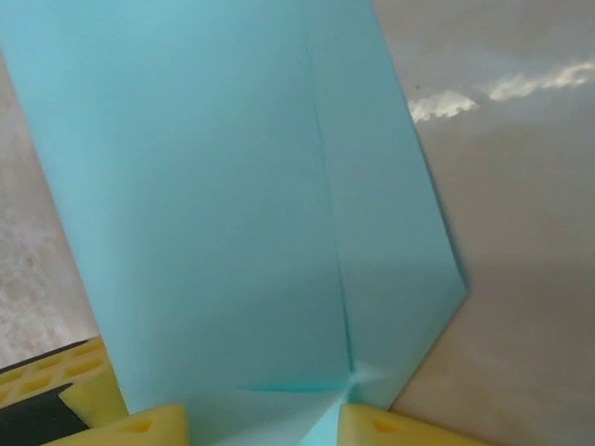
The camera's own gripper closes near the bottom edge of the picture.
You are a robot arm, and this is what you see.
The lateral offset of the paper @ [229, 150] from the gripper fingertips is 0.6 cm left.
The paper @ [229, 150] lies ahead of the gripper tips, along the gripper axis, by 1.2 cm.
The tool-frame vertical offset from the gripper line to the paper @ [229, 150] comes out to 5.5 cm up.
